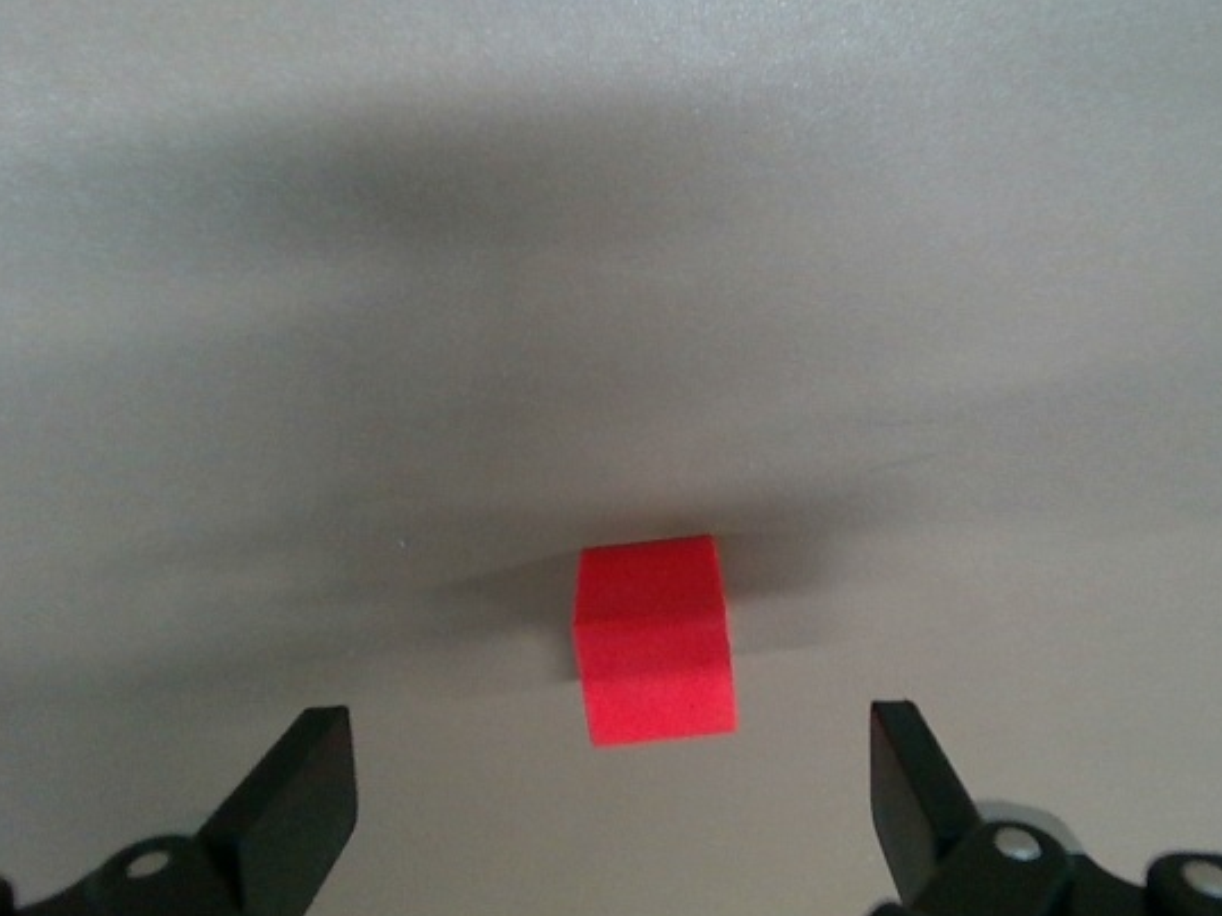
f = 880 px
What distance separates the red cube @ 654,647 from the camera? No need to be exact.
20 cm from the camera.

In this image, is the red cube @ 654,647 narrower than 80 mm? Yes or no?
yes

